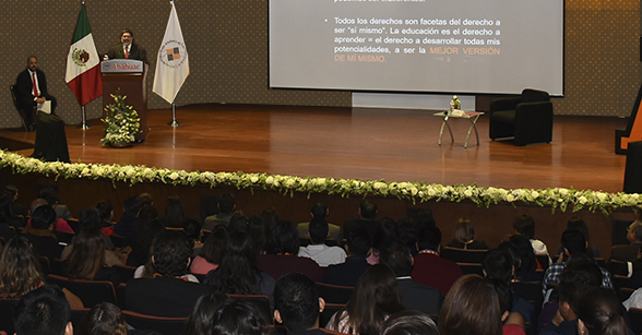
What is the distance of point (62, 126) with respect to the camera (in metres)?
9.05

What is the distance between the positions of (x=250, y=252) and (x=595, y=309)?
1834 millimetres

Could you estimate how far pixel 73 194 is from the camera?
887cm

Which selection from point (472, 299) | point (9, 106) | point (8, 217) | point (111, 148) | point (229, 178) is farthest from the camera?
point (9, 106)

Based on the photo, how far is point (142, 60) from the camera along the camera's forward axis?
10.8m

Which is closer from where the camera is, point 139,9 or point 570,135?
point 570,135

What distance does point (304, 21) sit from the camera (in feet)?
45.7

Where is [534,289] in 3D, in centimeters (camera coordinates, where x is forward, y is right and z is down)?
(497, 119, 68)

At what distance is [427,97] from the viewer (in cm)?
1371

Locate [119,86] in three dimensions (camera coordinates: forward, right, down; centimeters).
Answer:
(1065, -243, -97)

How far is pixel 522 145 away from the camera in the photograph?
1044 cm

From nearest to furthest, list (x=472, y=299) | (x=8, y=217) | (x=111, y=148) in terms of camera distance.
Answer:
(x=472, y=299) < (x=8, y=217) < (x=111, y=148)

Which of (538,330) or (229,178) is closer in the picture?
(538,330)

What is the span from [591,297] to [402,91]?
1045cm

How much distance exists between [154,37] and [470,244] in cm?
930

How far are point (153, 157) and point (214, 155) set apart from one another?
2.16 feet

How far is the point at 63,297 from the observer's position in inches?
115

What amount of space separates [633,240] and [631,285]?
3.69 ft

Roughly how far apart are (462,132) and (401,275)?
7.14 m

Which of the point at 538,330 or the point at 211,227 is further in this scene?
the point at 211,227

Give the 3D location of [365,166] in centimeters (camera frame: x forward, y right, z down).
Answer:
(901, 45, -1)

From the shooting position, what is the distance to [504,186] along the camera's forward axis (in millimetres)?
7997

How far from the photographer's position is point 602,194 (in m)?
7.42
